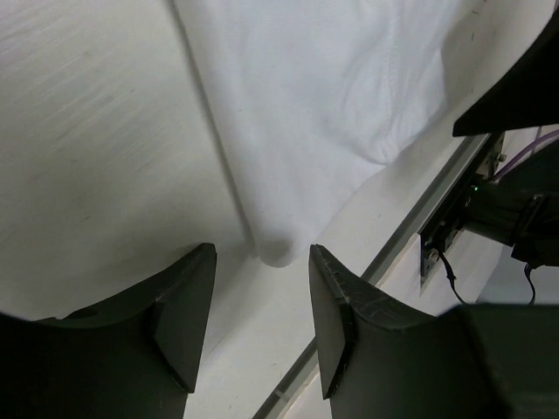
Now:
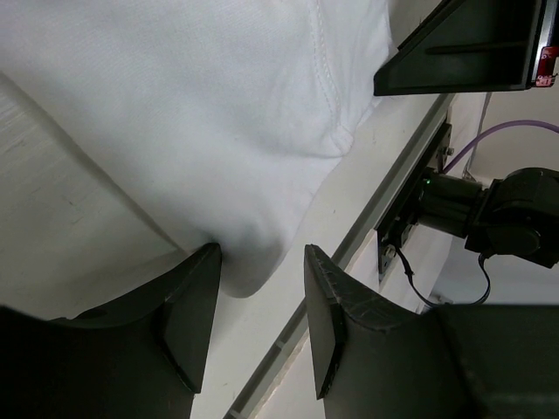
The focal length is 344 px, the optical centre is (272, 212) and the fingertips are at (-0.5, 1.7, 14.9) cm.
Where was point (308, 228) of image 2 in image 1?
[352, 228]
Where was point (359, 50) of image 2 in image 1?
[419, 70]
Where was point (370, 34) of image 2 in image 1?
[429, 60]
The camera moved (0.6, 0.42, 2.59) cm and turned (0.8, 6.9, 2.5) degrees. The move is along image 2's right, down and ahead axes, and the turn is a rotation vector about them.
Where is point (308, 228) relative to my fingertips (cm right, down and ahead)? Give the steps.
Same point in image 1: (352, 228)
Lens distortion: small
With the camera's turn undone = (352, 228) rotated by (-0.8, -6.9, -2.5) degrees = (310, 230)
Parallax in x = 310 − 308 = 2 px, too small to triangulate
Depth by eye ≈ 22.6 cm
Right of the camera = (x − centre x) × depth ÷ focal length = (308 − 272) × 22.6 ÷ 344 = 2.4 cm
Down from the camera = (y − centre y) × depth ÷ focal length = (228 − 212) × 22.6 ÷ 344 = 1.1 cm
Offset = (right, down, depth) − fingertips = (2.4, 1.1, 22.6) − (-0.5, 1.7, 14.9) = (2.9, -0.6, 7.7) cm
Would closing now pinch that exact spot? no
